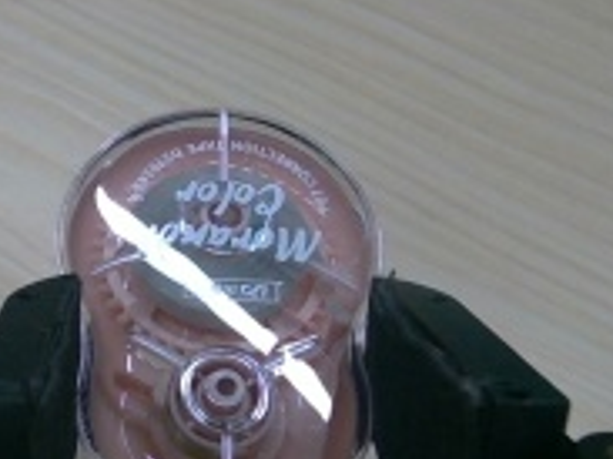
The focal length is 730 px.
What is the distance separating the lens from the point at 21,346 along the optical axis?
72 millimetres

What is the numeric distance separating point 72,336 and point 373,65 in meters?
0.17

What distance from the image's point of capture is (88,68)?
0.21m

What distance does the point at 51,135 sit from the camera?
19.3 centimetres

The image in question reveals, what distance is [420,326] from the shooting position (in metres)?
0.09

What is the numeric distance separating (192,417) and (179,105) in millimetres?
140

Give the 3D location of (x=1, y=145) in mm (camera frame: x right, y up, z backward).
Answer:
(-82, 23, -187)

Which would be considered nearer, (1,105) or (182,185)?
(182,185)

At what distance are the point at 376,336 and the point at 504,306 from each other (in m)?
0.11

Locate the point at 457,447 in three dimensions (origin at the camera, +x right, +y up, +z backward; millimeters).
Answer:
(14, -21, -74)

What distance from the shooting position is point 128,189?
98 millimetres

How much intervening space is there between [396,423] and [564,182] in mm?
154

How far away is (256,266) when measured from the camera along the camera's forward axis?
3.66 inches

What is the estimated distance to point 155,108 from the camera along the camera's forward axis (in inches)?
8.09

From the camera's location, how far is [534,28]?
26.4cm

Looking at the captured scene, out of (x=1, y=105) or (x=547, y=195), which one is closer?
(x=1, y=105)

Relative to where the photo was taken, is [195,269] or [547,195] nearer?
[195,269]

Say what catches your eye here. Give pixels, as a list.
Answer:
- clear pink correction tape dispenser [219, 370]
